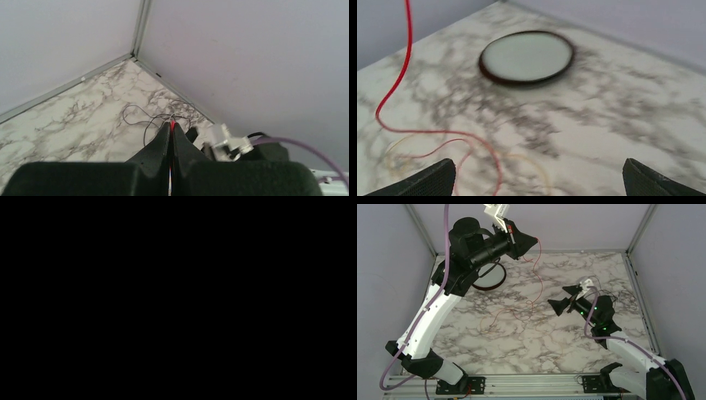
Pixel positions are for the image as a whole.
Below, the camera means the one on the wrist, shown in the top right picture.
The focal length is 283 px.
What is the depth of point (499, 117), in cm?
50.4
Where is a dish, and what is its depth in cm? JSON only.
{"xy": [526, 57], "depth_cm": 58.4}
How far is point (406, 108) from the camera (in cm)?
55.0
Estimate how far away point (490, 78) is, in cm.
54.1
